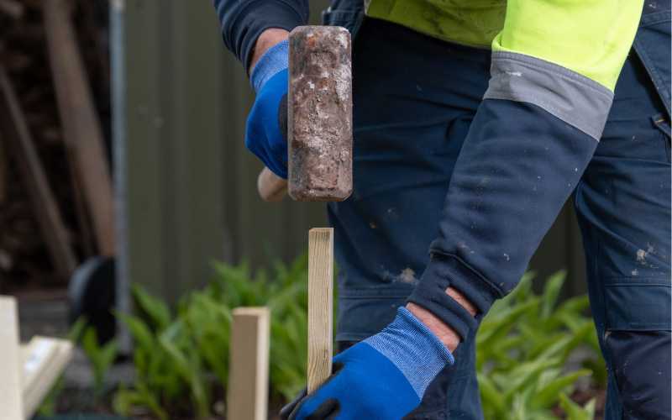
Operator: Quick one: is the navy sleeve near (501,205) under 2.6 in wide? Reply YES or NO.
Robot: NO
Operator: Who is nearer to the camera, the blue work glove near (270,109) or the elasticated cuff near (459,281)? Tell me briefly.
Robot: It looks like the elasticated cuff is nearer.
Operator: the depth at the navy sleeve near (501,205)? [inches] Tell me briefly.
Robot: Around 33.7 in.
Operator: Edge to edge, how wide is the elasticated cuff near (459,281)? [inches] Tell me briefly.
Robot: Somewhere near 3.0 in.
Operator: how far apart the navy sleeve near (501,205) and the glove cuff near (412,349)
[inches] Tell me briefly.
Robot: About 7.0 in.
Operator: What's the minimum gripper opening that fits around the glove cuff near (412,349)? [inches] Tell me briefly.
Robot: About 2.9 in, judging by the image.
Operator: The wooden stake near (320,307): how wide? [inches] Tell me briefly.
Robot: I'd say 1.0 in.
